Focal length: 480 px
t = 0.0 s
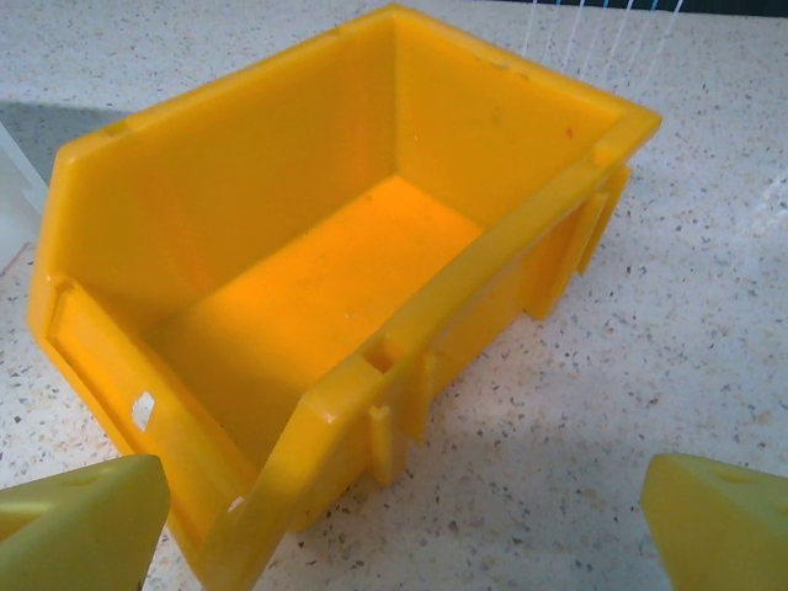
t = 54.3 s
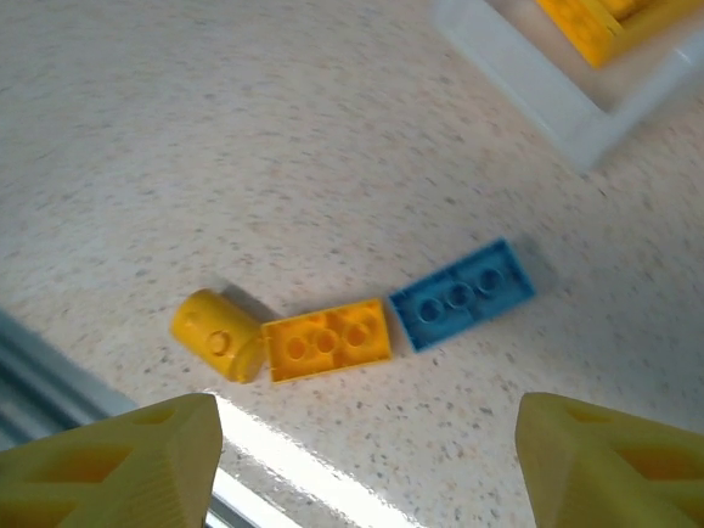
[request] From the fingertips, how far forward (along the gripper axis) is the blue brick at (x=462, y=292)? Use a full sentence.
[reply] The along-axis distance from the fingertips to the blue brick at (x=462, y=292) works out to 0.128 m.
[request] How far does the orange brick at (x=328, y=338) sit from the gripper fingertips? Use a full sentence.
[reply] The distance separating the orange brick at (x=328, y=338) from the fingertips is 0.151 m.
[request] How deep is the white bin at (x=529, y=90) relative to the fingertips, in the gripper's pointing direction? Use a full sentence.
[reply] Measured along the approach axis, the fingertips are short of the white bin at (x=529, y=90) by 0.170 m.
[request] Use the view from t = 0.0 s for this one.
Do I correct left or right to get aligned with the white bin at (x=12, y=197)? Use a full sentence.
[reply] Compared with the jaws, the white bin at (x=12, y=197) is off to the left.
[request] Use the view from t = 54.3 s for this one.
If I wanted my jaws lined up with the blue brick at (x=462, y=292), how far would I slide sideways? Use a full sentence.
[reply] Measured left/right from the fingertips, the blue brick at (x=462, y=292) sits 0.047 m to the right.
